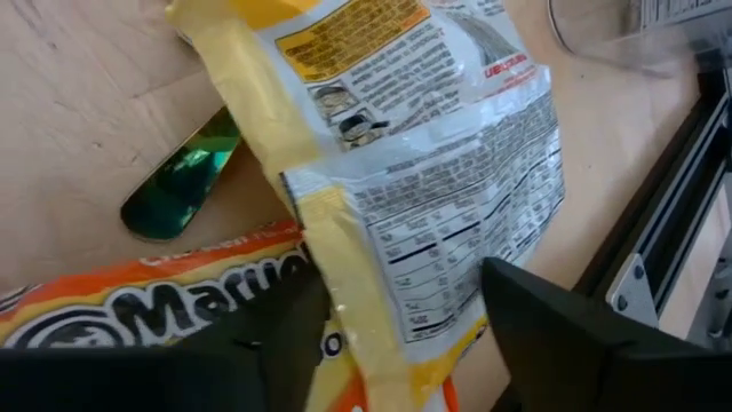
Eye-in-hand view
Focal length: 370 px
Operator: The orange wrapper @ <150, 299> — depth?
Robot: 8 centimetres.
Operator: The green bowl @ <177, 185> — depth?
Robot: 11 centimetres.
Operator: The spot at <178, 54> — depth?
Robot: 11 centimetres.
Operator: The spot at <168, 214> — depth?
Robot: 11 centimetres.
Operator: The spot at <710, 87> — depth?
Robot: 39 centimetres.
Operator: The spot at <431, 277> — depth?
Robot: 10 centimetres.
